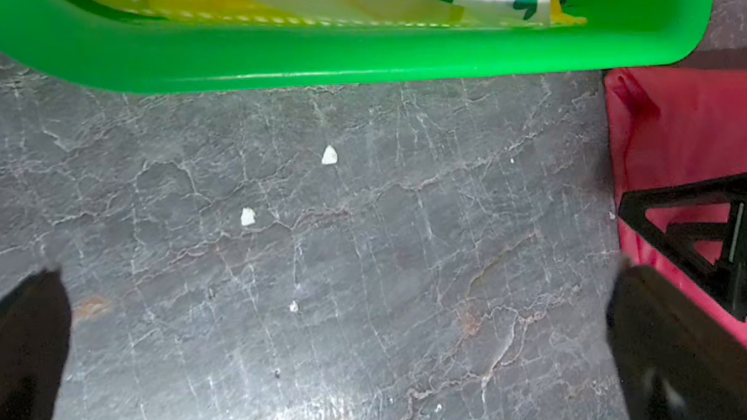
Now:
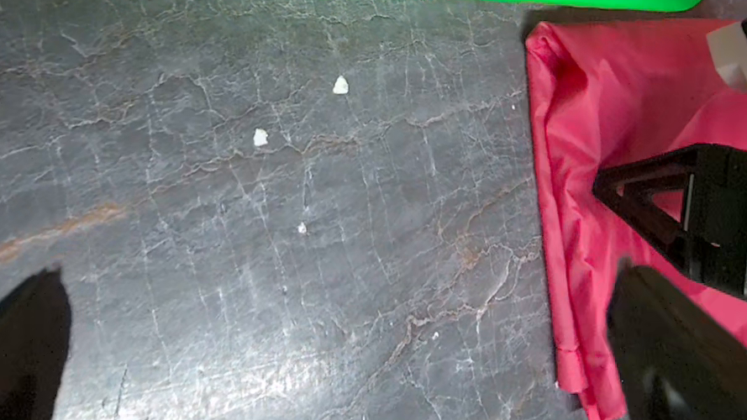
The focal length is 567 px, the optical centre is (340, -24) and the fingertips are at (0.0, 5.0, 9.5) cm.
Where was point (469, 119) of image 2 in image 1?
[465, 178]
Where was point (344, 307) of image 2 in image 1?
[340, 386]
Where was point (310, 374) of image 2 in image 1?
out of view
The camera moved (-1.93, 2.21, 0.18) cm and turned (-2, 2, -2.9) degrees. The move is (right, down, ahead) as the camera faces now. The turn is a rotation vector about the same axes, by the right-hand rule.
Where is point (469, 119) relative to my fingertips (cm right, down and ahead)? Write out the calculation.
Match in image 1: (465, 178)
Lens distortion: small, but non-square pixels can throw off triangulation
Depth ≈ 32.6 cm
Right of the camera ≈ 7.4 cm
Down from the camera ≈ 7.7 cm
From the fingertips = (right, down, depth) - fingertips = (7.4, 7.7, 32.6) - (0.0, 5.0, 9.5) = (7.4, 2.7, 23.1) cm
Between the fingers? no
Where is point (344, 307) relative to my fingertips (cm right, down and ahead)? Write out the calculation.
Match in image 1: (340, 386)
Lens distortion: small, but non-square pixels can throw off triangulation
Depth ≈ 26.2 cm
Right of the camera ≈ 0.2 cm
Down from the camera ≈ 14.4 cm
From the fingertips = (right, down, depth) - fingertips = (0.2, 14.4, 26.2) - (0.0, 5.0, 9.5) = (0.2, 9.4, 16.7) cm
Between the fingers? no
